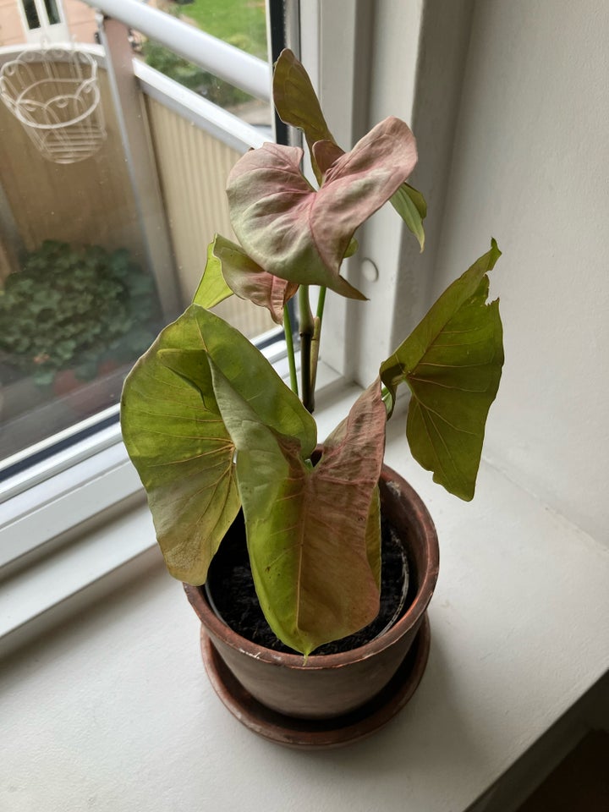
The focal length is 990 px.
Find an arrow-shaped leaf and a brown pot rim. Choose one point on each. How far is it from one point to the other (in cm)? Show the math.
Arrow-shaped leaf: at (308, 520), depth ≈ 44.6 cm
Brown pot rim: at (348, 655), depth ≈ 53.0 cm
Difference in the image plane ≈ 8.4 cm
Depth difference = 53.0 - 44.6 = 8.4 cm
Distance = √(difference in the image plane² + depth difference²) = √(8.4² + 8.4²) = 11.9 cm
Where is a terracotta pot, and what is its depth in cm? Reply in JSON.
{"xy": [342, 669], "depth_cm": 52.8}
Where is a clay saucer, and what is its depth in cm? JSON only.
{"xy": [320, 727], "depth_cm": 61.1}
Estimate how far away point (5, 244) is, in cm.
67.2
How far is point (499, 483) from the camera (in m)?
0.767
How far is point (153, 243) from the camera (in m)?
0.772
